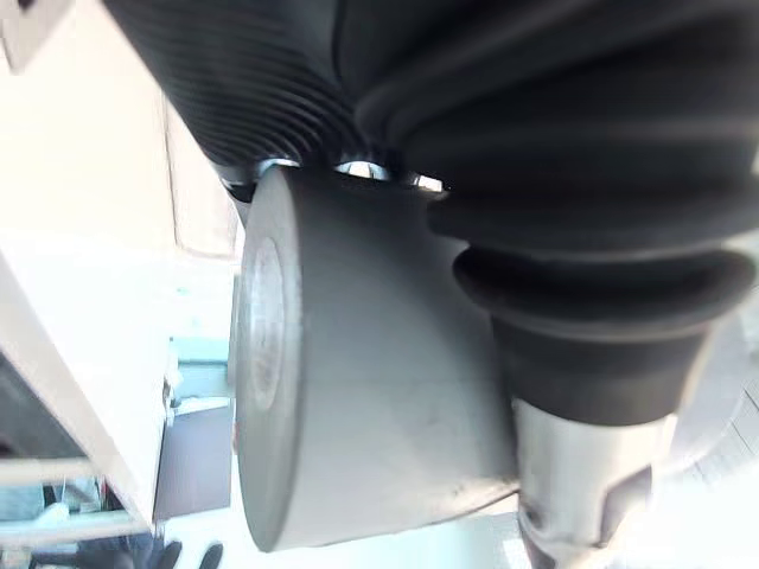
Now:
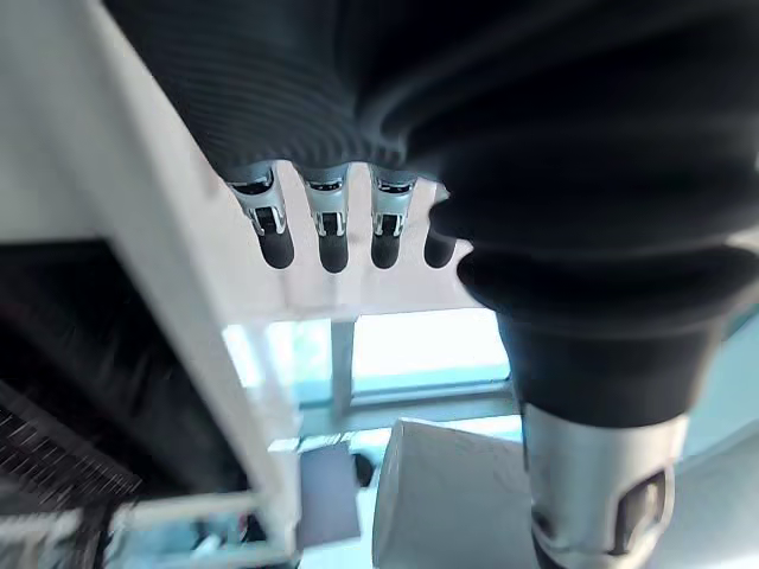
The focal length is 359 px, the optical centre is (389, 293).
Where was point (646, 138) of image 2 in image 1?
on the gripper
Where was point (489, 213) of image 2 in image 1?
on the gripper
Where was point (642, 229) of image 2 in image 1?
on the gripper
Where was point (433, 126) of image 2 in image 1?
on the gripper
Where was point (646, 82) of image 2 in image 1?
on the gripper
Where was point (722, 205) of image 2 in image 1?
on the gripper
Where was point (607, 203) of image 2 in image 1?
on the gripper
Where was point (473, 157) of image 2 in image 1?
on the gripper
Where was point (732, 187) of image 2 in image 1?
on the gripper
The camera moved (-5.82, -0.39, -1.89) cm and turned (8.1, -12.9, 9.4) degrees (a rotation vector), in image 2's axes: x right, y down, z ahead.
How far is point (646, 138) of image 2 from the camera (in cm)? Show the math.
In image 1: it moves with the camera, so can't triangulate
Depth ≈ 4.5 cm
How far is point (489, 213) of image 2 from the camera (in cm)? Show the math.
In image 1: it moves with the camera, so can't triangulate
Depth ≈ 5.9 cm
